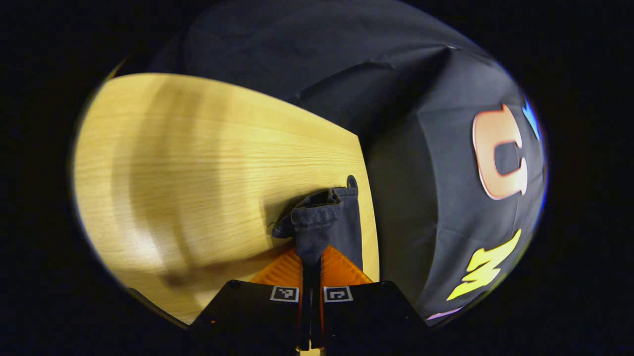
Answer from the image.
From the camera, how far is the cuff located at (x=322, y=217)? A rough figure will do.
About 133mm
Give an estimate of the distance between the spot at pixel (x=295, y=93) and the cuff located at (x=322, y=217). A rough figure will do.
About 529mm
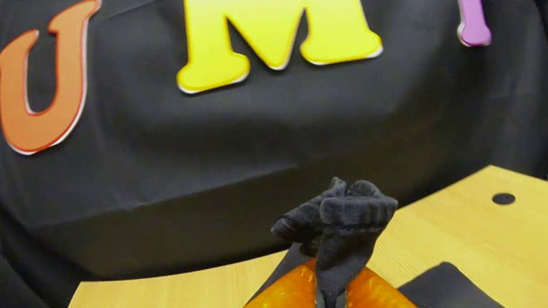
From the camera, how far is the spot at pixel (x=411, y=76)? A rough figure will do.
About 457mm
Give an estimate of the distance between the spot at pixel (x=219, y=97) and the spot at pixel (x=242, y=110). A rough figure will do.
About 45mm
